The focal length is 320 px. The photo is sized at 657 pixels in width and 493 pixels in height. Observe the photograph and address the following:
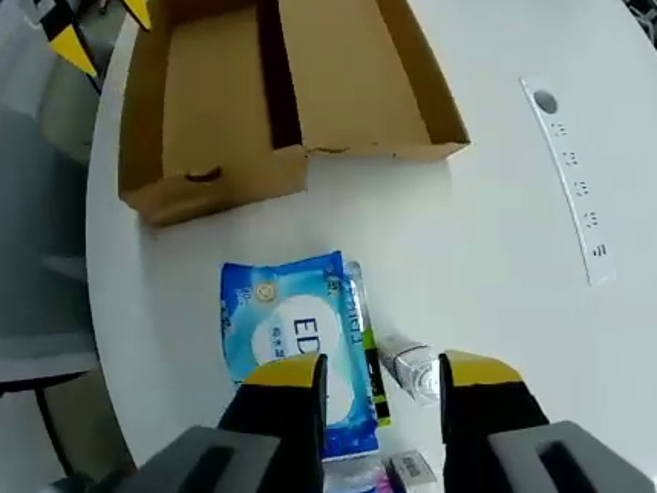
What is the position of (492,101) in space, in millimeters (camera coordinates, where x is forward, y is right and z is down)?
(328, 197, -176)

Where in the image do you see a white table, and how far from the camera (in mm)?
[547,250], 299 mm

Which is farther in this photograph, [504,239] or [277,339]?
[504,239]

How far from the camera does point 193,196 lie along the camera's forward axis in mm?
249

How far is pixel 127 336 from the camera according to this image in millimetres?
284

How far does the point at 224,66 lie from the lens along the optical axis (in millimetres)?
329

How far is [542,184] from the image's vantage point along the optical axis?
1.022 feet

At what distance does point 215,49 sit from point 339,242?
0.29 metres

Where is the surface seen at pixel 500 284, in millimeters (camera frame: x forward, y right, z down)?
(294, 172, 42)

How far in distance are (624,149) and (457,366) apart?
1.657 ft

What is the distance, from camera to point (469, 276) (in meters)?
0.30

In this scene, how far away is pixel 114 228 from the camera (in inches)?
11.89

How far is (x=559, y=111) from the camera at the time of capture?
329 millimetres

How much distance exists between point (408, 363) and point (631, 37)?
0.88m

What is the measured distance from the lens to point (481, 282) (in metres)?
0.29

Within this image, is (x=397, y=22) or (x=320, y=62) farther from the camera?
(x=397, y=22)

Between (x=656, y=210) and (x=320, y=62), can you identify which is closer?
(x=320, y=62)

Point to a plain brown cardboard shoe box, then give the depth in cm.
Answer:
(277,81), 32.3 cm

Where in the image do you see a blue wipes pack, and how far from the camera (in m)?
(285, 339), 0.252 m

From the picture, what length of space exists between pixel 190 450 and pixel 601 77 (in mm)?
657
